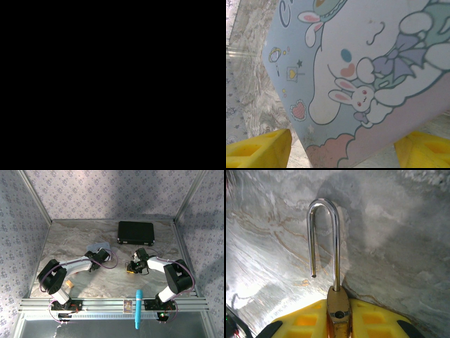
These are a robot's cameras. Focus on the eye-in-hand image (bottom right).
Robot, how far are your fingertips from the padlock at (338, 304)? 0.019 m away.
